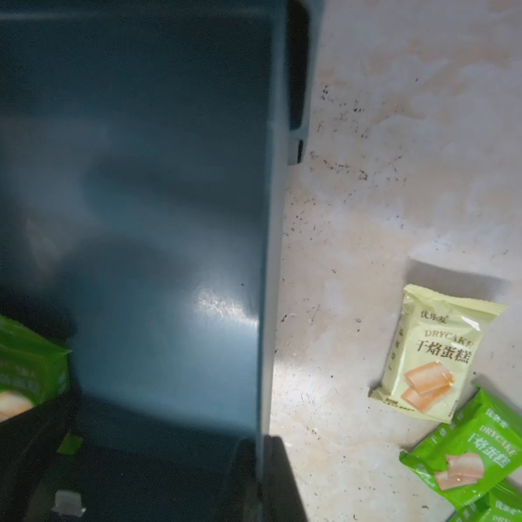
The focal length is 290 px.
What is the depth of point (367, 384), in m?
0.206
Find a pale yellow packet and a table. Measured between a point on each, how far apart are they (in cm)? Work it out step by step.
Pale yellow packet: pixel (435, 357), depth: about 17.9 cm
Table: pixel (480, 158), depth: about 16.5 cm
Difference across the image: about 11.0 cm
Depth difference = 17.9 - 16.5 = 1.4 cm
Distance = sqrt(difference across the image^2 + depth difference^2) = sqrt(11.0^2 + 1.4^2) = 11.1 cm
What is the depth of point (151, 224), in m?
0.137
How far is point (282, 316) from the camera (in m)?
0.203
